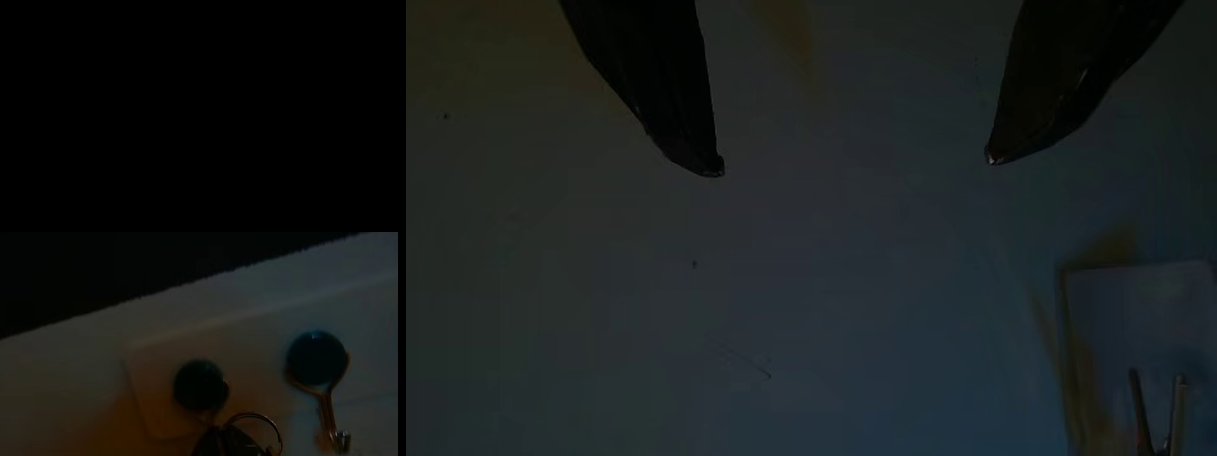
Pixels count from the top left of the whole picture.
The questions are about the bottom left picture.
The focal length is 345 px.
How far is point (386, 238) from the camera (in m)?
0.127
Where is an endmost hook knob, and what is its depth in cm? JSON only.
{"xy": [200, 383], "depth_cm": 13.6}
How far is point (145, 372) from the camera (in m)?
0.141
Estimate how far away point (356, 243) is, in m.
0.129
